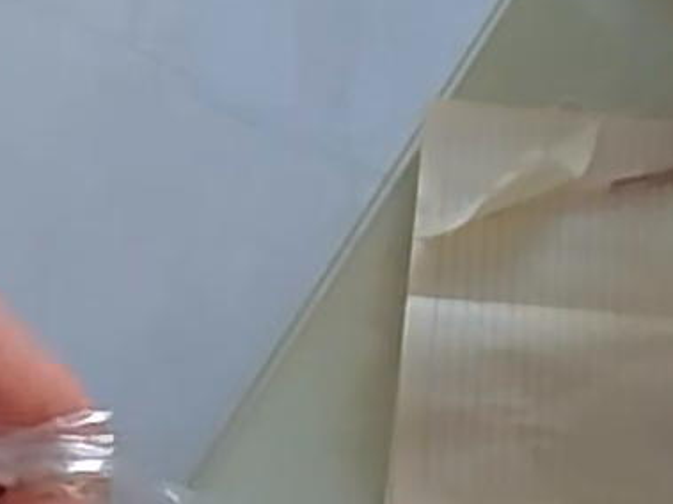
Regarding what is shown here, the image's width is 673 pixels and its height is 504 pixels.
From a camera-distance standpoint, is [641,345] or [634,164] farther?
[634,164]

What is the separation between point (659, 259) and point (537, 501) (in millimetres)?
152

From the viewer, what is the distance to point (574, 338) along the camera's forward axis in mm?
652

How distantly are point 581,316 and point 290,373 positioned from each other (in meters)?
0.16

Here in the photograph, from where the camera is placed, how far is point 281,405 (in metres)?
0.68

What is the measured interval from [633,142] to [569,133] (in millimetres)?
39

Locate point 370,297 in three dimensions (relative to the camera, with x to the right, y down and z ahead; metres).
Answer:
(0.019, 0.025, 0.692)

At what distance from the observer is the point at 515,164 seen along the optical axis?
0.67 meters

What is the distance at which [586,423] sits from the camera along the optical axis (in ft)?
2.06

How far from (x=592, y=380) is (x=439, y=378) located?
0.259 feet

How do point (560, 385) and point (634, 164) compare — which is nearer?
point (560, 385)

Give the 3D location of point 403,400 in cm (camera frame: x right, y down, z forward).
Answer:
(3.5, 7.7, 64.1)

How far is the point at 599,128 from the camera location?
70.2 cm

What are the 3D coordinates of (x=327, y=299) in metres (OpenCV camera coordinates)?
(-0.005, 0.027, 0.698)

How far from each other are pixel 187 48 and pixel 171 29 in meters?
0.03

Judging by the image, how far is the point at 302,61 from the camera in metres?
1.36

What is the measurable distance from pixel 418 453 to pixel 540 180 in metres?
0.16

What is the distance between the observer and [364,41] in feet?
4.44

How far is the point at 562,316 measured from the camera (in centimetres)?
66.0

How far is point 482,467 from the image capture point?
0.63m
